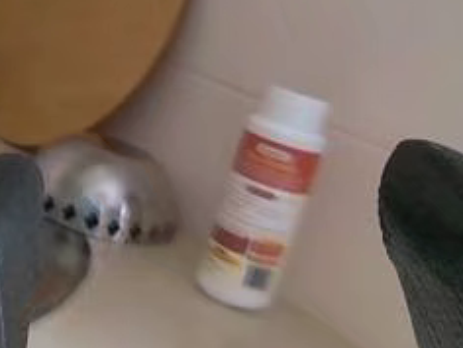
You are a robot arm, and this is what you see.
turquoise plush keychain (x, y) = Not in this picture.
the white bottle at column 263, row 201 long side = 0.132 meters.
